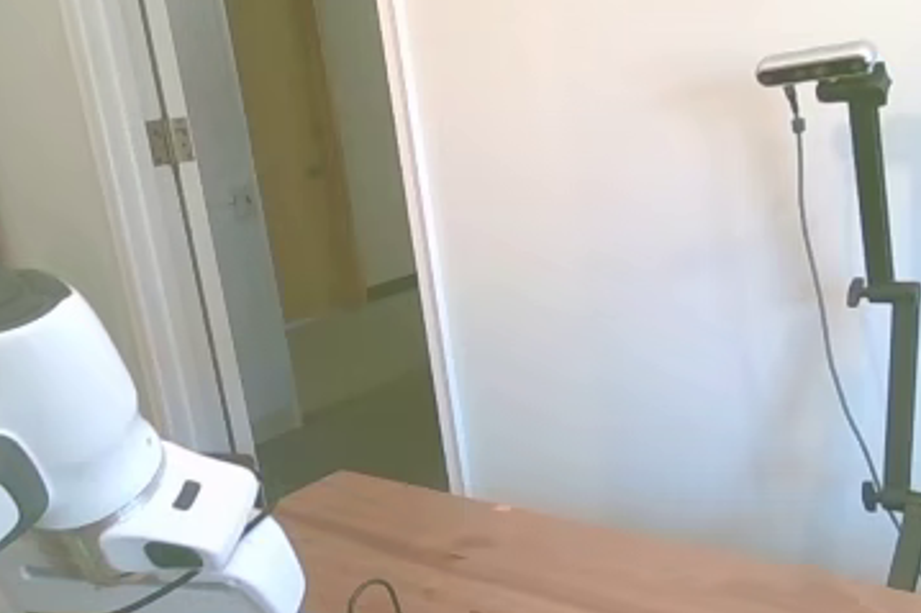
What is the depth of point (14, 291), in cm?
50.1
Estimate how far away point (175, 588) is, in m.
0.617
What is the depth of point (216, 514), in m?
0.577
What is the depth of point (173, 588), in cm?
61.8
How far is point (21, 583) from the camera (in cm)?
64.4
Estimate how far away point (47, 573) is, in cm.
63.6
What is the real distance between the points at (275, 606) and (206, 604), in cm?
4.8
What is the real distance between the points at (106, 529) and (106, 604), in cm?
10.9
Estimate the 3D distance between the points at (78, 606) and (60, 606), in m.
0.014
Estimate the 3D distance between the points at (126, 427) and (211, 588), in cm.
12.3
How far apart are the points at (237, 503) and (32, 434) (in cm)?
12.4
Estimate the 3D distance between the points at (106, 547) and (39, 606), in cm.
13.7
